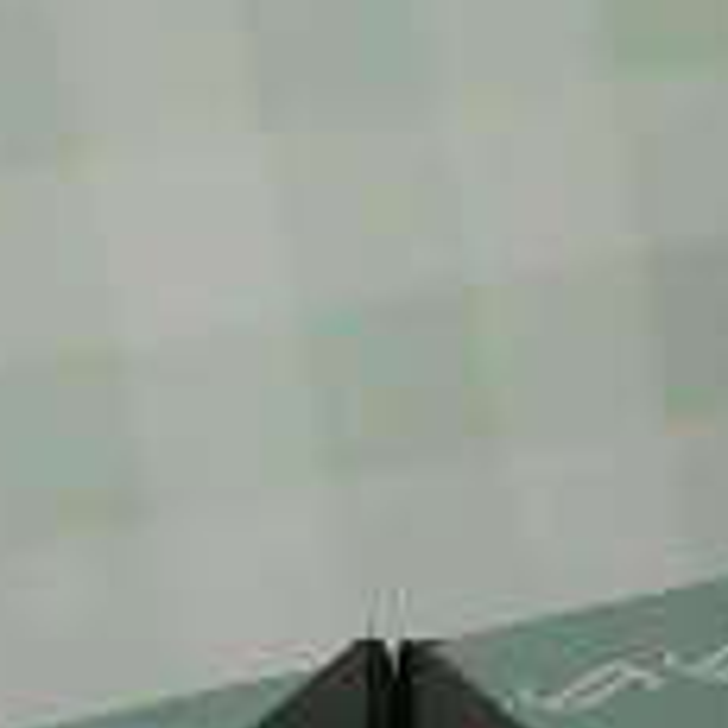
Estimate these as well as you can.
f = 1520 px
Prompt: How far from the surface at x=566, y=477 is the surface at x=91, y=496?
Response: Straight line: 10.4cm.

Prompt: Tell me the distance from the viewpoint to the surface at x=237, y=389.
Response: Approximately 32.7cm.

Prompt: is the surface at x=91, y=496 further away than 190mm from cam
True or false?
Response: true

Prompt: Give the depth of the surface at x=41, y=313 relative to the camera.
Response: Roughly 32.0cm.

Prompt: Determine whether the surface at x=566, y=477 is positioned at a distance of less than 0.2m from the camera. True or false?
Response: false

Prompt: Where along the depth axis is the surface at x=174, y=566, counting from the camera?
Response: The camera is 32.5cm from the surface at x=174, y=566.

